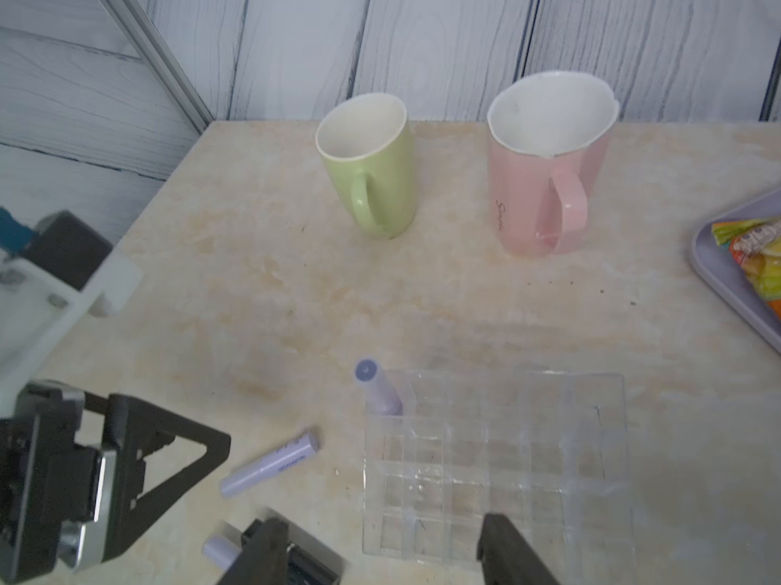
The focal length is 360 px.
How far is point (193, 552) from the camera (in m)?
0.275
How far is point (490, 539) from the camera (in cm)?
8.5
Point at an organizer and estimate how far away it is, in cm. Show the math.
Pixel: (496, 459)
Opposite edges: (362, 477), (628, 482)
Size in the image = √((628 − 362)² + (482 − 477)²) = 266 px
Real size ≈ 17.6 cm
Depth = focal length × real size / size in the image = 360 × 17.6 / 266 = 23.8 cm
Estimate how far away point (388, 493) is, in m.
0.260
